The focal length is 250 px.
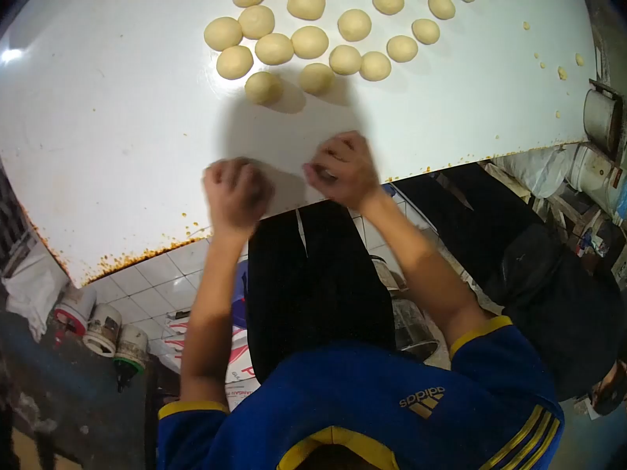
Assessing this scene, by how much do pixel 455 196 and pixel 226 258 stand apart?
3.267 ft

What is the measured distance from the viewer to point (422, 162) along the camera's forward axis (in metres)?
0.423

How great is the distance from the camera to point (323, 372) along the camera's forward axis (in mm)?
269

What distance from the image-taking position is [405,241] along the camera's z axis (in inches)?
14.73

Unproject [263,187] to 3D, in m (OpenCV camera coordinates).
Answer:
(-0.075, -0.072, 0.359)

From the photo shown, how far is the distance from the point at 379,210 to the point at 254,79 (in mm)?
268

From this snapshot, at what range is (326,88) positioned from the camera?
0.951 ft

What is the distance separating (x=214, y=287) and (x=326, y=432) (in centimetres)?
27.0

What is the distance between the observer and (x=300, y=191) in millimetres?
404

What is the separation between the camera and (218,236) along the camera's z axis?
0.355 m

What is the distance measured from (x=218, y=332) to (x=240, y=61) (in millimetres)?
388

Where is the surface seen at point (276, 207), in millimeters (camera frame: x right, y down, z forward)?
(-61, -45, 397)

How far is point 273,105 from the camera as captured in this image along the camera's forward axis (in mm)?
298

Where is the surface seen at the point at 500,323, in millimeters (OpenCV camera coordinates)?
(243, 114, 234)

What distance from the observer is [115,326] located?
133.2 cm

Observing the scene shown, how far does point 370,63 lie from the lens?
0.274 m
